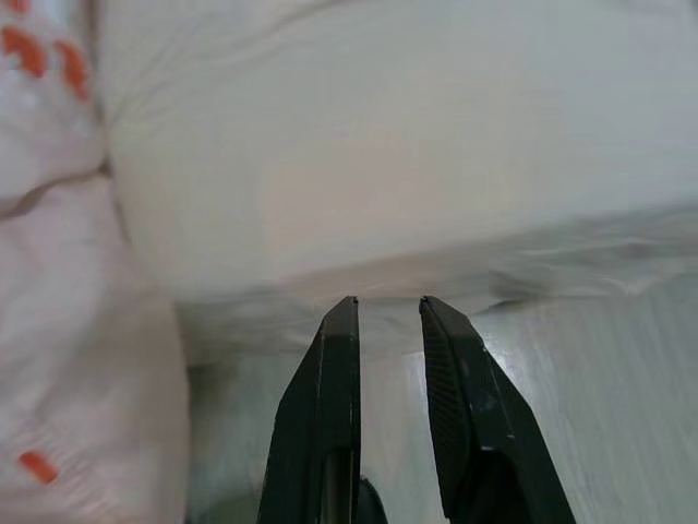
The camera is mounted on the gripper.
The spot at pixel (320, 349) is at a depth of 8.5 centimeters.
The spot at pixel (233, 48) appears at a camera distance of 27.2 centimeters.
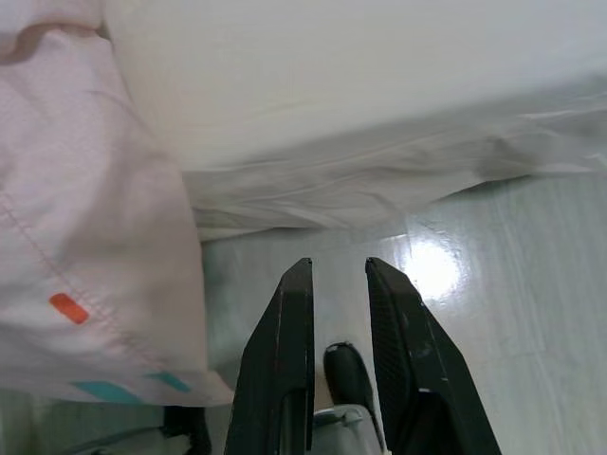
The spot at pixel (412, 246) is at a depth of 61.6 centimeters.
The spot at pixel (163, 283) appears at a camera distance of 16.9 centimeters.
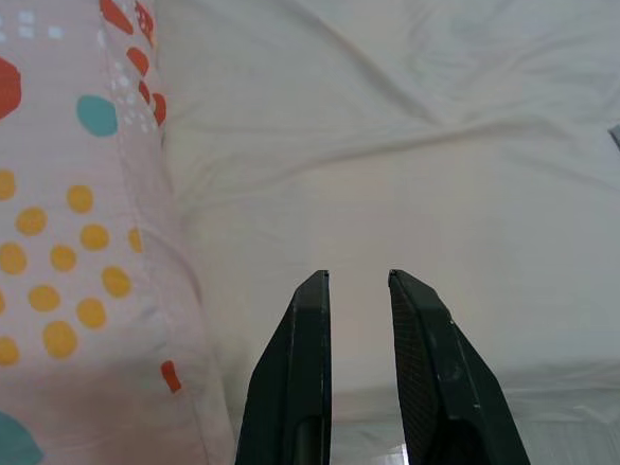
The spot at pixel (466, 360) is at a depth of 7.3 centimeters.
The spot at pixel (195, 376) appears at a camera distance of 18.6 centimeters.
